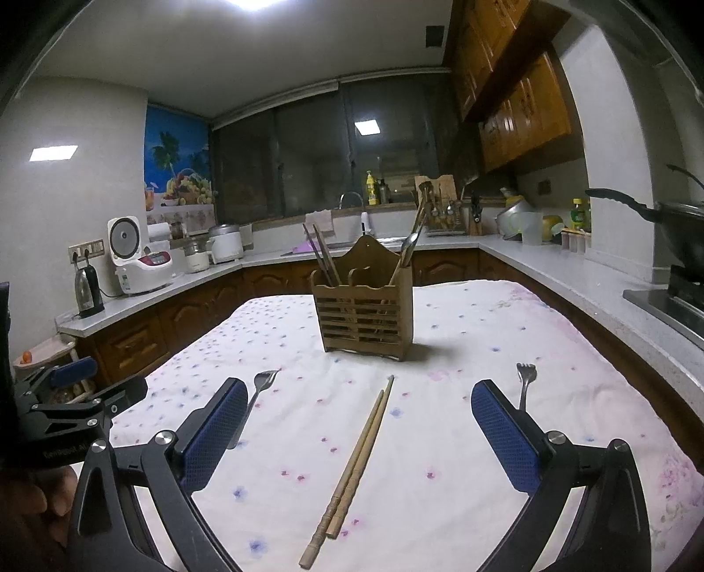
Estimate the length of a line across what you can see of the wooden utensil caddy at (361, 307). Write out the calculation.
True size ≈ 18.8 cm
Edge pixels: (360, 237), (362, 353)
Size in pixels = √((362 − 360)² + (353 − 237)²) = 116 px
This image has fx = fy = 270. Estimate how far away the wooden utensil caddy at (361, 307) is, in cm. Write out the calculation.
Distance = focal length × true size ÷ size in pixels = 270 × 18.8 ÷ 116 = 43.8 cm
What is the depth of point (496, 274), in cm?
102.1
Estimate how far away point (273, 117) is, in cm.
193.8
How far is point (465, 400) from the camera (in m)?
0.28
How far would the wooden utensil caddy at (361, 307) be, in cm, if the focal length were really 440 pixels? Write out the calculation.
Distance = focal length × true size ÷ size in pixels = 440 × 18.8 ÷ 116 = 71.3 cm
